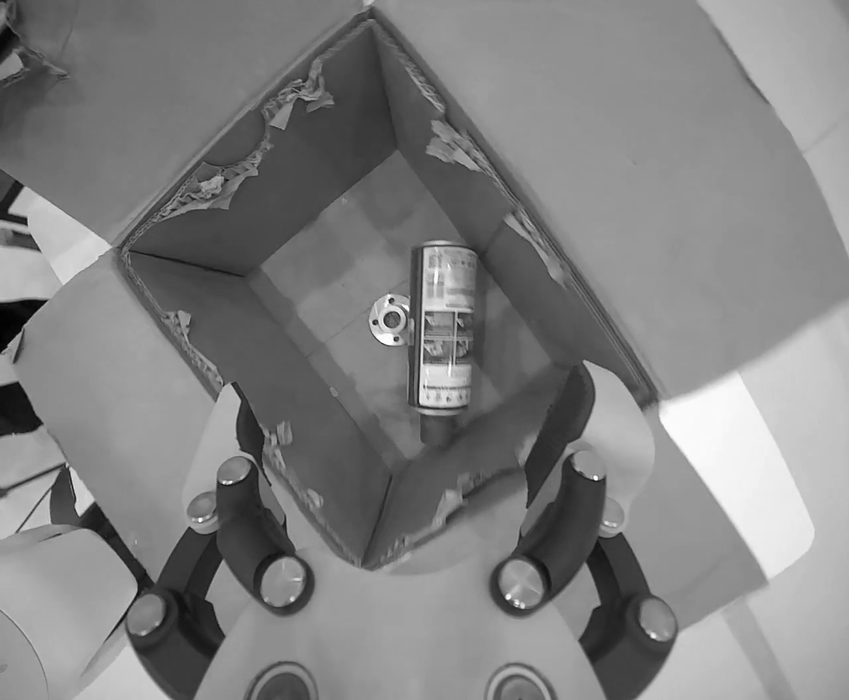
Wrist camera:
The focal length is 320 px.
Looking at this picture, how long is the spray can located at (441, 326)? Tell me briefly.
About 7.7 in.
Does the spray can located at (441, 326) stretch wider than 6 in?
No.
